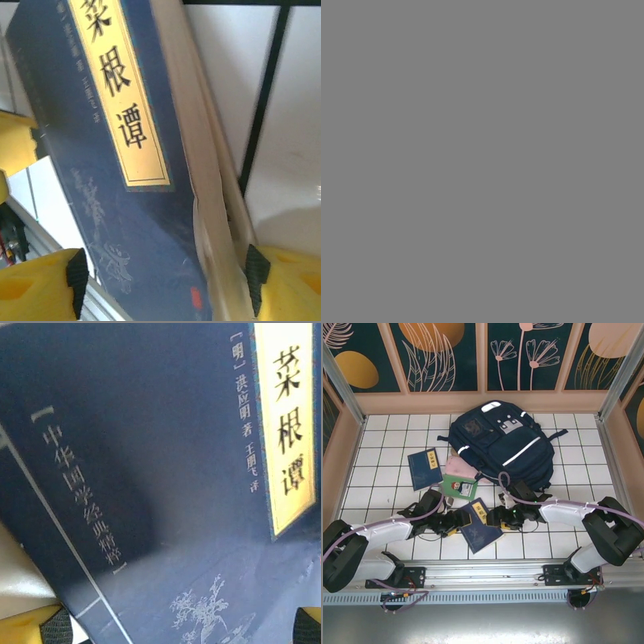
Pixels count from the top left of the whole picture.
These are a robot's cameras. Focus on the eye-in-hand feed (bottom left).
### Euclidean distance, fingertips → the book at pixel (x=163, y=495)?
~38 millimetres.

